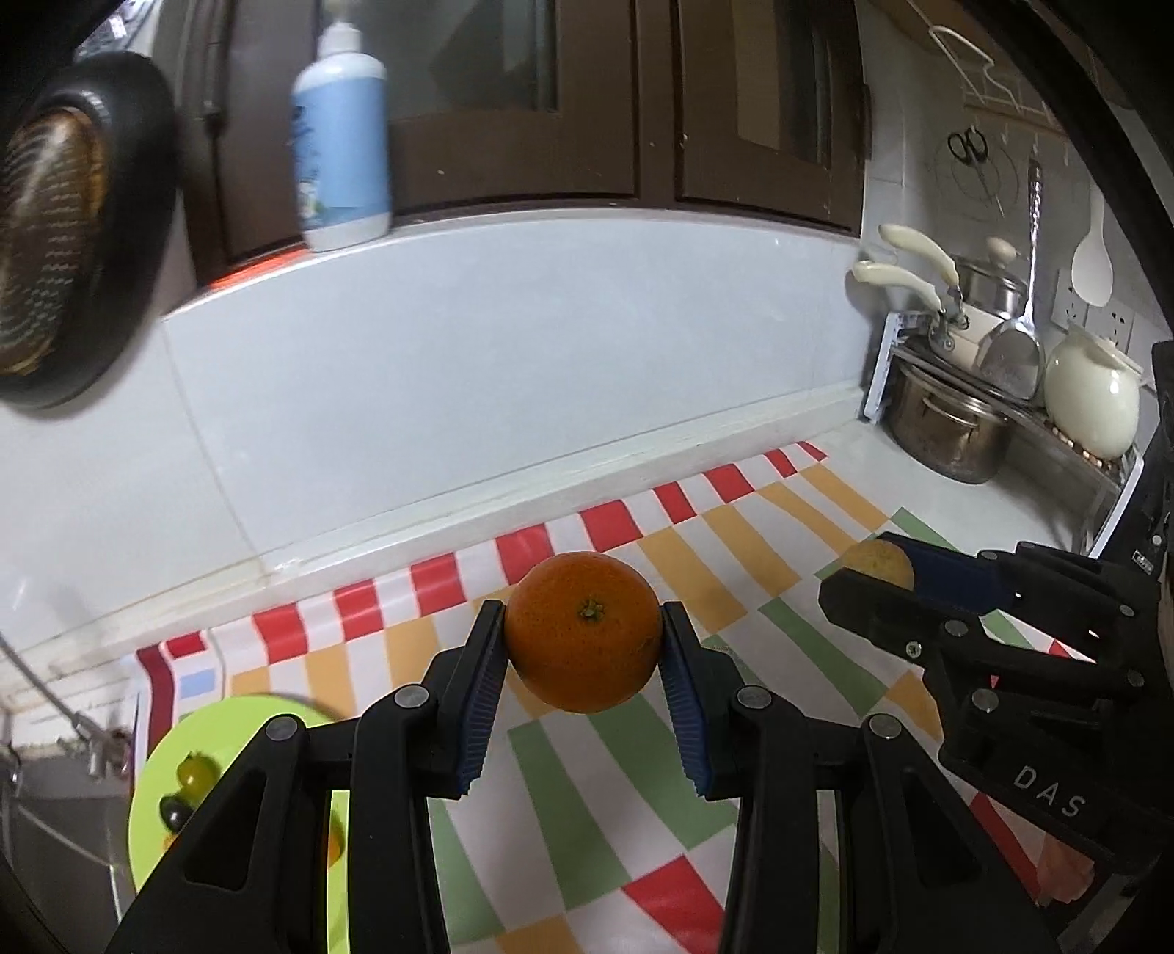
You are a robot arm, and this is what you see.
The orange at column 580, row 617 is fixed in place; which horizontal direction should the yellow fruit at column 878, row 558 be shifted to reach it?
Left.
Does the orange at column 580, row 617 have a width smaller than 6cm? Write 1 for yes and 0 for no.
1
